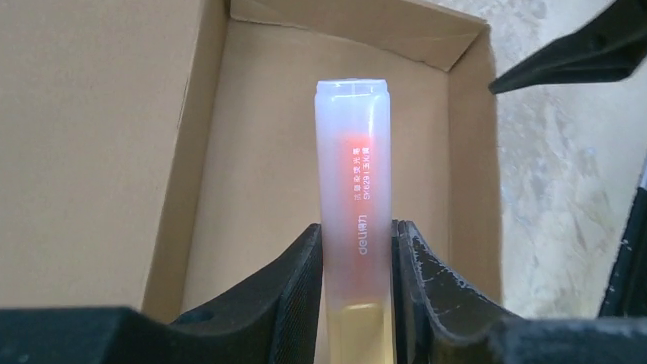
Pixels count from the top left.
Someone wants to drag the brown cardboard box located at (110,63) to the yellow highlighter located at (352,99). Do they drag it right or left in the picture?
right
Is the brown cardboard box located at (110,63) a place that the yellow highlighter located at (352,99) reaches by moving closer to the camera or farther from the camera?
farther
